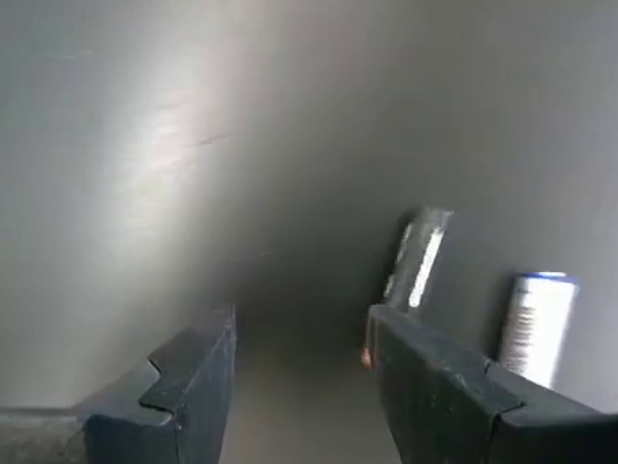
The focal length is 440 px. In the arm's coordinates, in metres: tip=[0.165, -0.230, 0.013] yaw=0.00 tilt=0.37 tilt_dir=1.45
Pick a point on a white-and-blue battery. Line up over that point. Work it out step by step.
White-and-blue battery: pixel (545, 291)
Where the gripper would land: (292, 316)
Error right in the image ≈ 0.062 m
Error up in the image ≈ 0.008 m
Image right, in the arm's axes = (cos(yaw), sin(yaw)) = (cos(0.00), sin(0.00)) = (1.000, 0.000)
Image up, in the arm's axes = (-sin(yaw), cos(yaw)) = (0.000, 1.000)
Move = error right × image right + error up × image up = 0.062 × (1.000, 0.000) + 0.008 × (0.000, 1.000) = (0.062, 0.008) m
Goal = tip + move = (0.165, -0.230) + (0.062, 0.008) = (0.227, -0.222) m
Length of the move = √(0.062² + 0.008²) = 0.063 m
Lined up already (within 0.02 m)? 0.063 ≥ 0.02, so no
